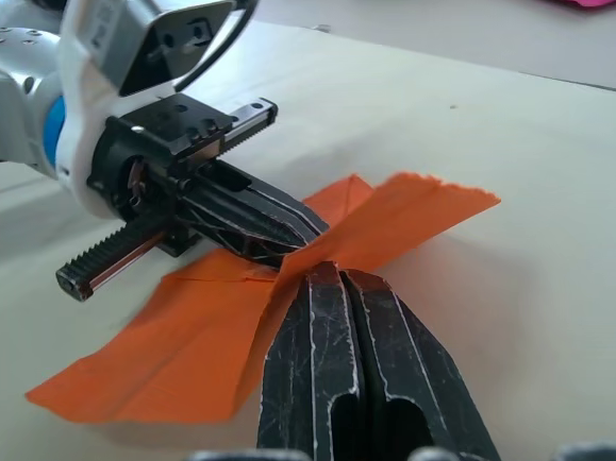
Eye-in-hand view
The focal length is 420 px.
What's the z-distance of pixel (325, 326) from the camera, in cm?
Answer: 7 centimeters
Distance between pixel (325, 326) and pixel (300, 209) please
Answer in cm.
Answer: 10 centimeters
I need to know: is pixel (289, 209) nearer the camera than pixel (345, 323) is? Answer yes or no.
Answer: No
how far away is pixel (104, 190) from pixel (122, 70)
Answer in cm.
Answer: 5 centimeters
Which lies at a shorter distance from the camera: pixel (288, 320) or pixel (104, 190)?
Answer: Pixel (288, 320)
What distance separates pixel (122, 70) from the camera, in cm?
Answer: 14 centimeters
If I'm looking through this camera, how far away is pixel (300, 209), in cm?
Answer: 16 centimeters
How far is pixel (288, 320) to pixel (289, 209), in cm?
Answer: 9 centimeters
